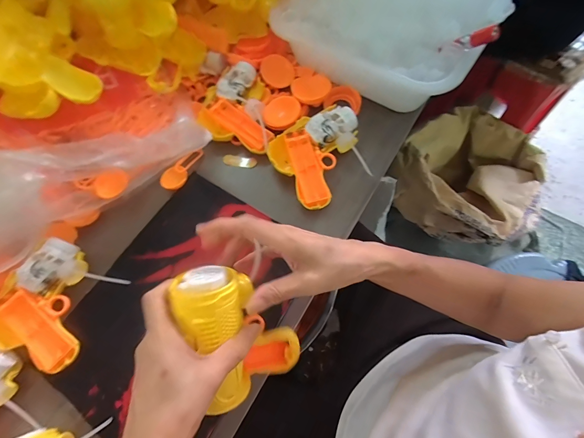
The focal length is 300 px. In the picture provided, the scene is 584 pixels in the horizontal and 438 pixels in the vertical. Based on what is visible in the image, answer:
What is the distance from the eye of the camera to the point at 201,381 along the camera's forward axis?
8.88 inches

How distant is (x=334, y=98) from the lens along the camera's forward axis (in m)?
0.495

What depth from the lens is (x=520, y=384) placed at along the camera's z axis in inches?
8.87

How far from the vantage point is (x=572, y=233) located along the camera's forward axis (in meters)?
1.179

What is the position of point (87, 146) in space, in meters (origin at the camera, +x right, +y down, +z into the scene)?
(-0.248, -0.088, 0.361)

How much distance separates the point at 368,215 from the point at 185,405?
0.631 m

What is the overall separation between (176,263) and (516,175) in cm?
99.4

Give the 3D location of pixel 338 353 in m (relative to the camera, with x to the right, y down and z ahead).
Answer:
(0.081, 0.236, 0.521)

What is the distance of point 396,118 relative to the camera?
49.2cm

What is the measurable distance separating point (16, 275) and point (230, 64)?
427 mm

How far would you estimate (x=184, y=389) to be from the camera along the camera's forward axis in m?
0.219

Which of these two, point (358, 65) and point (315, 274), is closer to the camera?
point (315, 274)

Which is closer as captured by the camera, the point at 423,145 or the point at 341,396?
the point at 341,396

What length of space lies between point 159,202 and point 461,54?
0.473 m

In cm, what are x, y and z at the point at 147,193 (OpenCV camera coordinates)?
(-21.8, -3.9, 44.8)

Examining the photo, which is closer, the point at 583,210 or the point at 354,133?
the point at 354,133

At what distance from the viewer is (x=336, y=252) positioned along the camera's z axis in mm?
266

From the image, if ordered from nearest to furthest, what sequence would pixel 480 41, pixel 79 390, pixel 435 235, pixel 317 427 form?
pixel 79 390 < pixel 480 41 < pixel 317 427 < pixel 435 235

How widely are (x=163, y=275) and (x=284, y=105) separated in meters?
0.302

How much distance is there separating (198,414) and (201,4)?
0.580 m

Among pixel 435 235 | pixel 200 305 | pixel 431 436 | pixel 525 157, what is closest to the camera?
pixel 200 305

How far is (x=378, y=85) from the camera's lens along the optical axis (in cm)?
43.1

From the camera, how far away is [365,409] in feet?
1.231
